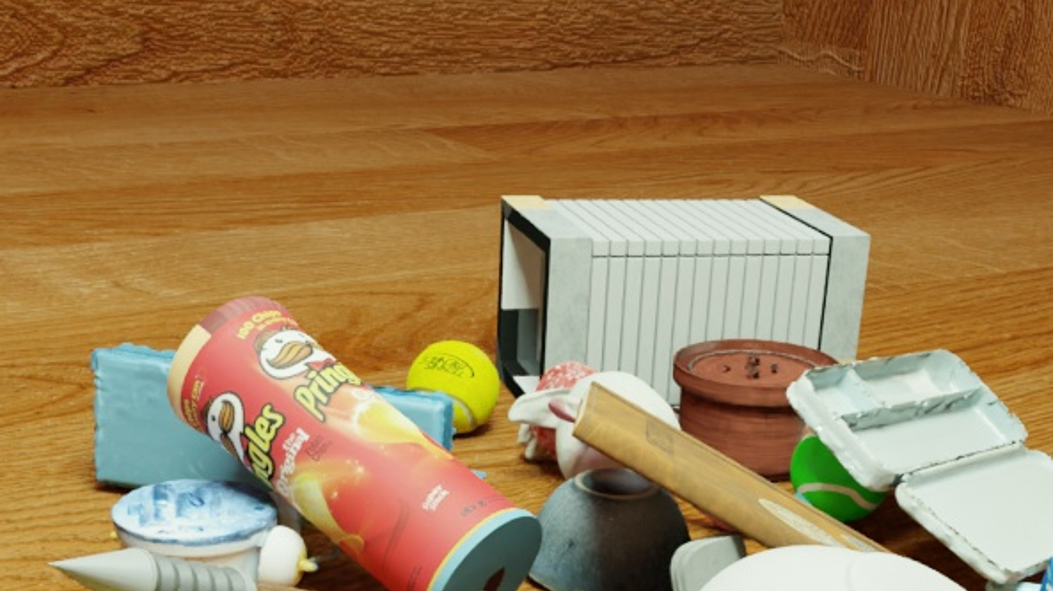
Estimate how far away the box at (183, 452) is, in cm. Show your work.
Edges: (93, 414), (452, 422)
Real size ~ 22.8 cm
Size in pixels = sqrt((452 - 93)**2 + (422 - 414)**2) = 359 px
Focal length ~ 1630 px
Distance = focal length * real size / size in pixels = 1630 * 22.8 / 359 = 103.5 cm
